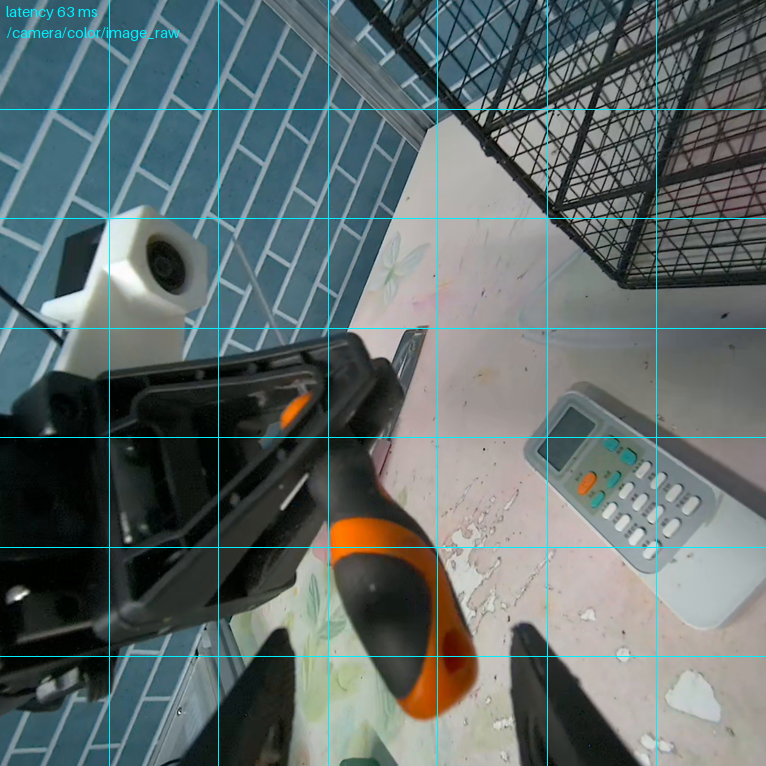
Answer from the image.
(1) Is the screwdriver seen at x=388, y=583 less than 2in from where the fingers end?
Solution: yes
